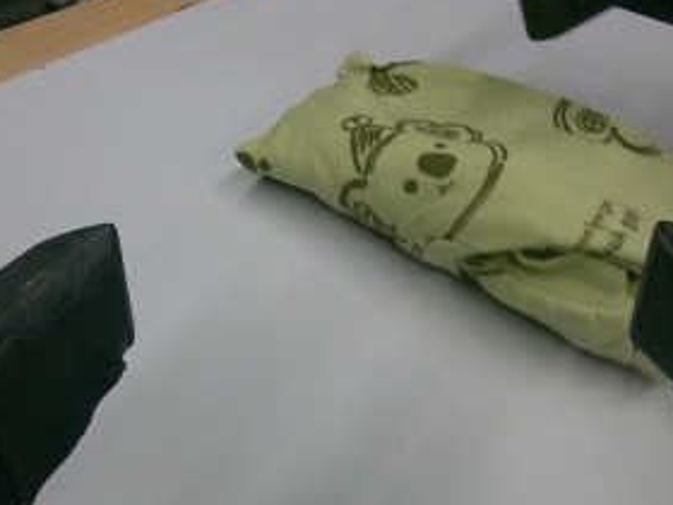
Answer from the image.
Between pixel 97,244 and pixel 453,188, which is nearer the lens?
pixel 97,244
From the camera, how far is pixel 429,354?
21.8 centimetres
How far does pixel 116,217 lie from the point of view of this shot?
25.8 centimetres
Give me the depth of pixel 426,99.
27.5 centimetres
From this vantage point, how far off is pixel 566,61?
39.9 centimetres
